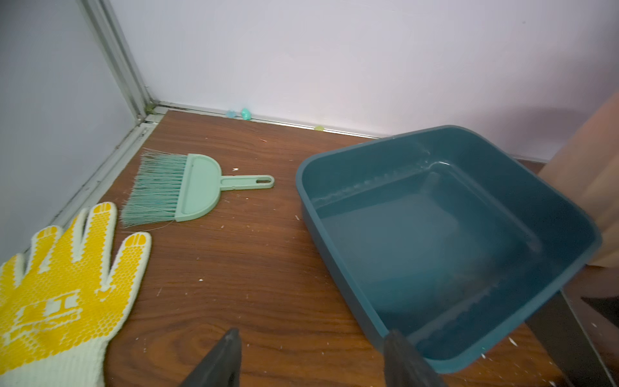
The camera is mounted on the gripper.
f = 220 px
**Under 20in from my fingertips to the mint brush at 179,184? (Y/N)**
Y

**From the jaws, how far left or right is the yellow glove at 65,302, in inches? Answer in a sentence.**
To line the gripper up with the yellow glove at 65,302, it needs to move 9.5in to the left.

**Estimate the distance between the camera and the yellow glove at 65,302. Give it in inches. Answer in a sentence.**
In camera coordinates, the yellow glove at 65,302 has a depth of 8.4in.

